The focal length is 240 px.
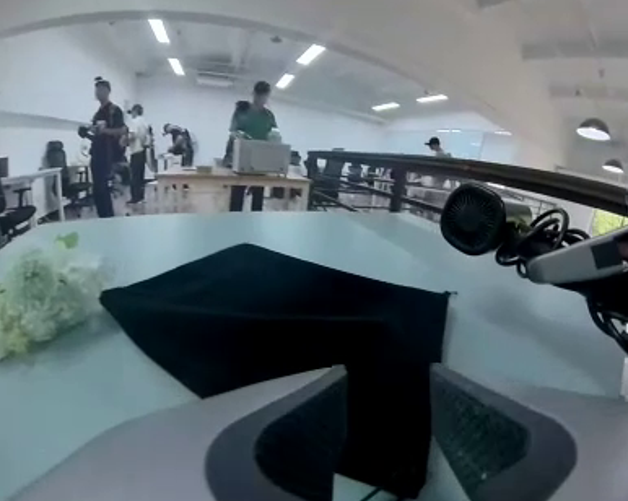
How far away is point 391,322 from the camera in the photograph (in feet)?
0.80

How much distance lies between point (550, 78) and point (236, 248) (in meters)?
5.76

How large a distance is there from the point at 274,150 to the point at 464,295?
6.233 ft

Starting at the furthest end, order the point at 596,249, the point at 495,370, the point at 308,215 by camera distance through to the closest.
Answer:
the point at 308,215
the point at 495,370
the point at 596,249

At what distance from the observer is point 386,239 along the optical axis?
0.56 metres

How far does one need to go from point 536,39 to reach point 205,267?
5.01 metres

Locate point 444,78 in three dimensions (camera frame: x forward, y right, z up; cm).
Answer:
(251.3, 158.0, 231.2)

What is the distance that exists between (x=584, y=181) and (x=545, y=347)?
0.60m

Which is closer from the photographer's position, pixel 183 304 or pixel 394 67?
pixel 183 304

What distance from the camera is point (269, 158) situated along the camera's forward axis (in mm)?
1931

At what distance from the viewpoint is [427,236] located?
24.15 inches

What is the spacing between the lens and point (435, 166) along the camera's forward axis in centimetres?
95.7

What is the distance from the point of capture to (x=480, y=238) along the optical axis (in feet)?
0.64

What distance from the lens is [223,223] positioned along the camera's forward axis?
1.926ft

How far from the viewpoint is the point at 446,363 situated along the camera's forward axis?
0.19 metres

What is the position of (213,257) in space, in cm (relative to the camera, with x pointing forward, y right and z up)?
(37.3, -14.9, -1.1)

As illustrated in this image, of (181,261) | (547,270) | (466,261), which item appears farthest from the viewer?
(466,261)

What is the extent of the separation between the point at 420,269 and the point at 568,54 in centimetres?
490.6

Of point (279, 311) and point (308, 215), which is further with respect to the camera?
point (308, 215)

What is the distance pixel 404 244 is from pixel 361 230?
127mm

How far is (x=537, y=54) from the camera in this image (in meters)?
2.25

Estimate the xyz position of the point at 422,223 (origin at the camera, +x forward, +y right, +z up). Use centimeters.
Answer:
(77.0, 36.1, 9.3)

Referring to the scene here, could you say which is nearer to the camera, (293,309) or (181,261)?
(293,309)
